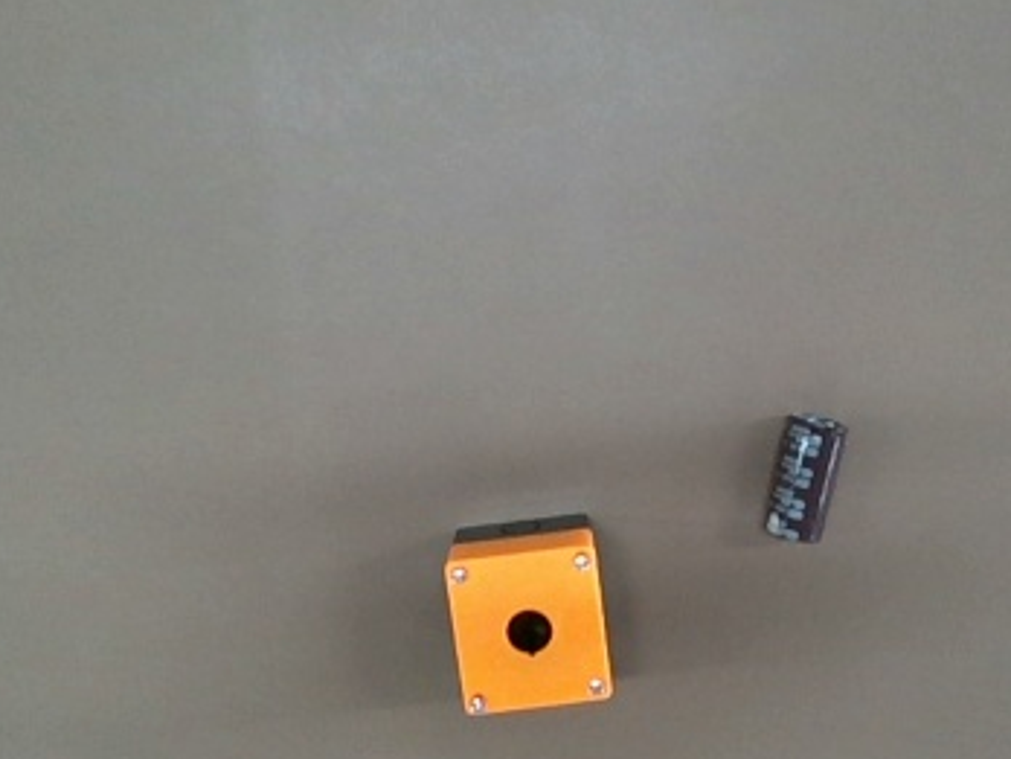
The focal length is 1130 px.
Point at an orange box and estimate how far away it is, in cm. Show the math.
Pixel: (521, 580)
Endpoints: (515, 522), (540, 706)
Span in pixels = sqrt((540 - 515)^2 + (706 - 522)^2) = 186 px
True span ≈ 9.1 cm
Distance from the camera = focal length * true span / span in pixels = 1130 * 9.1 / 186 = 55.3 cm
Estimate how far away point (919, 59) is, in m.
0.555
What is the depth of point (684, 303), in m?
0.574
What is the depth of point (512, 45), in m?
0.551
